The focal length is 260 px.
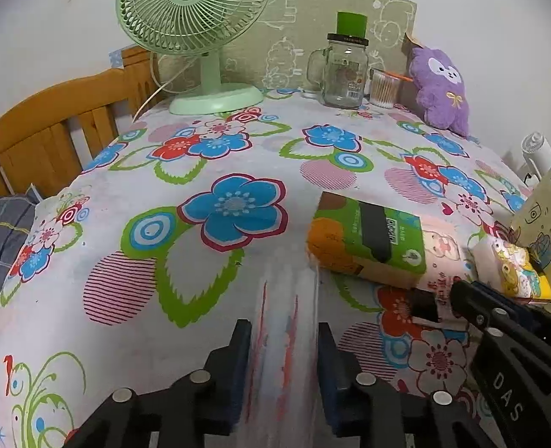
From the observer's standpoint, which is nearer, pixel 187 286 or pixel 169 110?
pixel 187 286

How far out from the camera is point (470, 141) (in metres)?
0.407

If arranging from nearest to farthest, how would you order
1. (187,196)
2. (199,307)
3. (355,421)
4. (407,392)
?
1. (355,421)
2. (407,392)
3. (199,307)
4. (187,196)

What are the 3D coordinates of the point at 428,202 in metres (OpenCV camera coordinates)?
(0.145, -0.025, 0.218)

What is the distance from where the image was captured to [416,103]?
44.3 cm

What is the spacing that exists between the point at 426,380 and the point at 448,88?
21.23 inches

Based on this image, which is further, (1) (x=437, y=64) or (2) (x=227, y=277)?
(1) (x=437, y=64)

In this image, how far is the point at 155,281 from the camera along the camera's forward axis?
0.145m

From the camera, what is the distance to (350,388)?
2.62 inches

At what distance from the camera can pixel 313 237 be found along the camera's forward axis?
5.61 inches

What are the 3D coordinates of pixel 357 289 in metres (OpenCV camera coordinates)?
(0.049, 0.037, 0.144)

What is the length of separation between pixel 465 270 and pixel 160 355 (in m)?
0.211

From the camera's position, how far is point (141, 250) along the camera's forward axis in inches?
6.46

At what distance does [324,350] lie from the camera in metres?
0.088

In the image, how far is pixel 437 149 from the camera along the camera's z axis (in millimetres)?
329

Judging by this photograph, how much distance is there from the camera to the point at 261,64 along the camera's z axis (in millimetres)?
495

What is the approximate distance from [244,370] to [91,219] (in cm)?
19.9

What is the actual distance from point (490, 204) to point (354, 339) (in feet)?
0.835

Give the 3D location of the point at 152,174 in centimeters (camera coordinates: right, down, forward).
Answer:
(-12.5, -5.4, 24.2)

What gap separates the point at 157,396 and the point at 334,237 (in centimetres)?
11.5

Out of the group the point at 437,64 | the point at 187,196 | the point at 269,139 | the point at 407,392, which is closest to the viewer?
the point at 407,392

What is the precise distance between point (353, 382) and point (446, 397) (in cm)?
3.2
